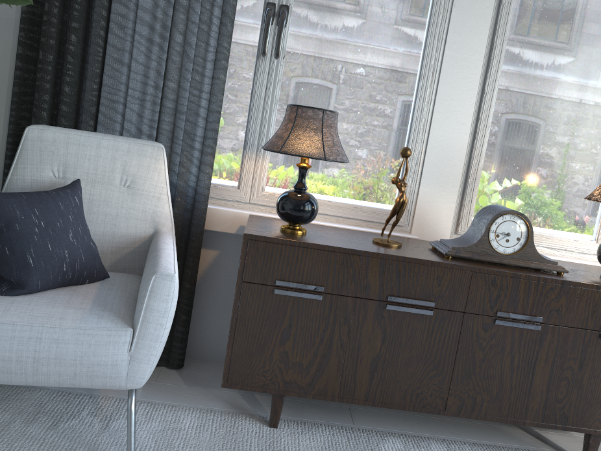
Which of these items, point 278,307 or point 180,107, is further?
point 180,107

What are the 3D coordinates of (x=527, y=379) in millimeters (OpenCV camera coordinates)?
(709, 479, 1808)

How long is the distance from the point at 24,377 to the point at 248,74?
4.12 feet

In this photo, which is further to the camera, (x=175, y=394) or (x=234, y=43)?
(x=234, y=43)

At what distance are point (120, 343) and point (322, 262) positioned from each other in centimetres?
61

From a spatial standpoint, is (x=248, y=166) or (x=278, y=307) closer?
(x=278, y=307)

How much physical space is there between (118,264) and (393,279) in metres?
0.89

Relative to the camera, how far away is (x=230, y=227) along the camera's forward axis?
2115 mm

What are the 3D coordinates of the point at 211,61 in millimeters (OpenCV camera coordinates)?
(-311, -570, 1985)

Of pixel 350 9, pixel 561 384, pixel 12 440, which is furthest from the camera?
pixel 350 9

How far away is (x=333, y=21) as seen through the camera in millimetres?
2097

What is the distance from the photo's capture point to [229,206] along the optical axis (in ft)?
7.15

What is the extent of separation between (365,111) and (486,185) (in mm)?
554

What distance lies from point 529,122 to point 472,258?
72 cm

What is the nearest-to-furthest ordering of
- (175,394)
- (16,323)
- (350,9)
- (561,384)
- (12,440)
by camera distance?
(16,323)
(12,440)
(561,384)
(175,394)
(350,9)

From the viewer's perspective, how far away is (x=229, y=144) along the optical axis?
2.16m

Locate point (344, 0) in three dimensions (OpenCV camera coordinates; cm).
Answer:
(16, -83, 209)

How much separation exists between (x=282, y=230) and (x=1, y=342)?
2.71 ft

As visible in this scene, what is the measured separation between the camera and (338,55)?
6.95 ft

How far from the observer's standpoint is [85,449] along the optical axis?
61.8 inches

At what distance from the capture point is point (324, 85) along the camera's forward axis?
7.01ft

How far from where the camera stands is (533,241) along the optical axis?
183 centimetres

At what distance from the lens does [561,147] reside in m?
2.21
